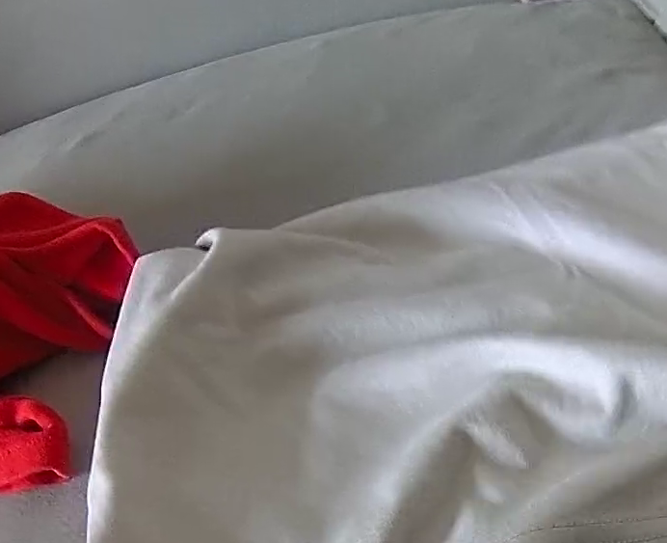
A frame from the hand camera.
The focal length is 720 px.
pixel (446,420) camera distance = 219 millimeters
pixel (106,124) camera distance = 569 millimeters
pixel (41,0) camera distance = 656 millimeters
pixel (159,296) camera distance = 282 millimeters
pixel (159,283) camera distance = 287 millimeters
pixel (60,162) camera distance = 536 millimeters
